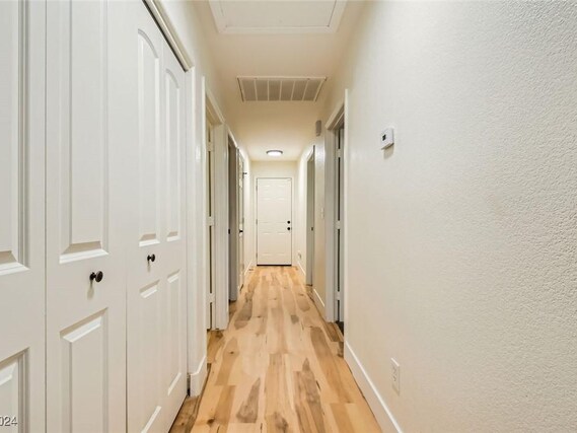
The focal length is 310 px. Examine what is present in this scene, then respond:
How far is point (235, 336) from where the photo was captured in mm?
2829

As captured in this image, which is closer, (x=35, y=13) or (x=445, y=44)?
(x=35, y=13)

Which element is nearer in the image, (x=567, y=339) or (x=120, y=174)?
(x=567, y=339)

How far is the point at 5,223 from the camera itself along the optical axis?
1.97 ft

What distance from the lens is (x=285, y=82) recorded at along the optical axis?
9.47 feet

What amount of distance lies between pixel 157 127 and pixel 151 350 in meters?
0.96

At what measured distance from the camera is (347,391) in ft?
6.28

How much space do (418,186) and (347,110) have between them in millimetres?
1261

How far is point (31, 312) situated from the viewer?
0.66 m

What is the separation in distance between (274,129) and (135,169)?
11.2ft

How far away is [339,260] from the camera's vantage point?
3.27 m

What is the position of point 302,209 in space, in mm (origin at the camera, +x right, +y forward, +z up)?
(264, 5930, 134)

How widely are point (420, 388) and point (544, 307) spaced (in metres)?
0.70

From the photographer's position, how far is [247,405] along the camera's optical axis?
1.76 m

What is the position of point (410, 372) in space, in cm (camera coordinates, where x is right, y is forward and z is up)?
(49, 128, -63)

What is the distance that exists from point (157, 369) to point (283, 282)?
12.7 ft

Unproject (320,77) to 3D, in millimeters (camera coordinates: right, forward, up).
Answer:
(284, 2776, 1224)

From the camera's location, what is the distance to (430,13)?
1127mm

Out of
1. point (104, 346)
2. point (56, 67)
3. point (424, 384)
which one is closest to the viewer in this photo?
point (56, 67)

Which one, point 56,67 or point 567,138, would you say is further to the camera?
point 56,67

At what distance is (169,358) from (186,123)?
48.9 inches

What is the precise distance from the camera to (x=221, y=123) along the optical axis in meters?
2.91

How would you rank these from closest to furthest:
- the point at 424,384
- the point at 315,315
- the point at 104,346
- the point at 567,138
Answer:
the point at 567,138 < the point at 104,346 < the point at 424,384 < the point at 315,315
